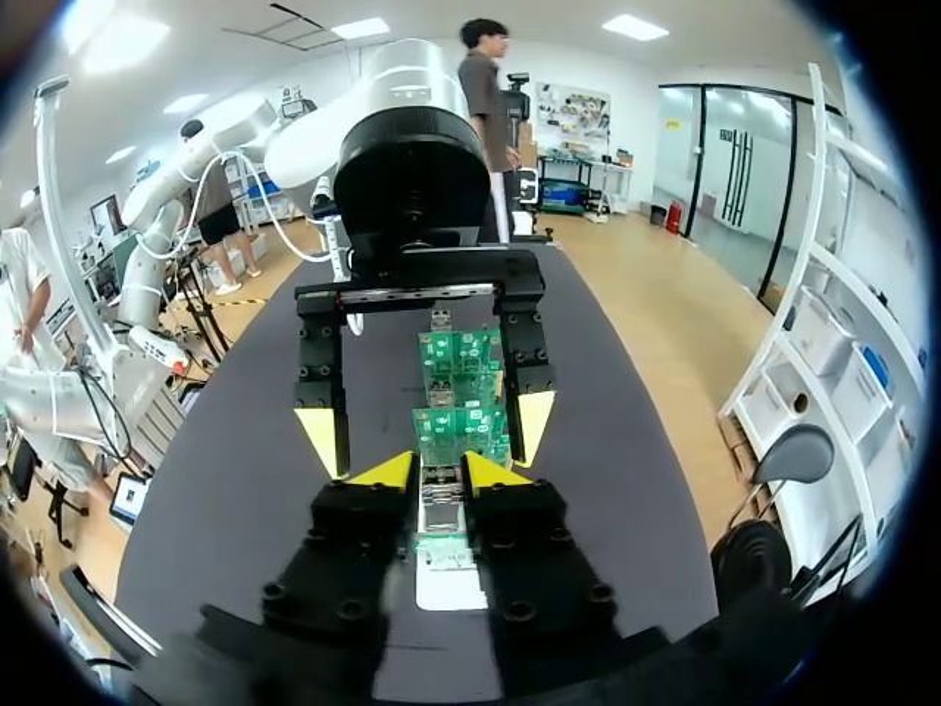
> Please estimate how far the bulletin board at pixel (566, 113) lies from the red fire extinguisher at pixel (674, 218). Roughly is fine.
Around 192 centimeters.
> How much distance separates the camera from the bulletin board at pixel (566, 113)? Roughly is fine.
Around 285 centimeters.
